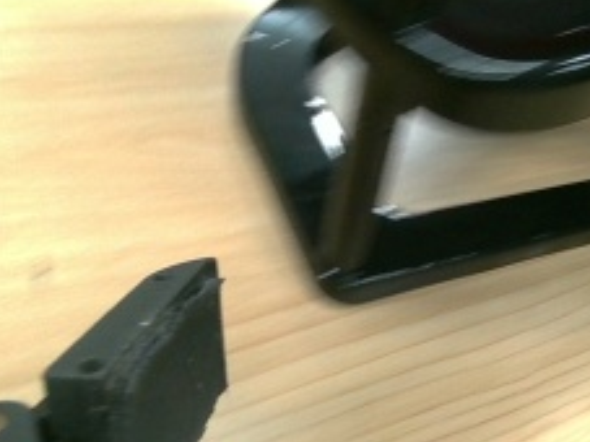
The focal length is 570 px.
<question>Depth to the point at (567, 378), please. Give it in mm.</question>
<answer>Depth: 196 millimeters.</answer>
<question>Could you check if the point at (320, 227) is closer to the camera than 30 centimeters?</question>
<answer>yep</answer>
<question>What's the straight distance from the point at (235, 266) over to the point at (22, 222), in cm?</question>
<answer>Looks like 7.9 centimeters.</answer>
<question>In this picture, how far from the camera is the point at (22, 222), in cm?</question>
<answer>Roughly 22.4 centimeters from the viewpoint.</answer>
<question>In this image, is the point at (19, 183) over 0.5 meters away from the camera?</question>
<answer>nope</answer>
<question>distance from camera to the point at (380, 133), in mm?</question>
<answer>About 159 millimeters from the camera.</answer>
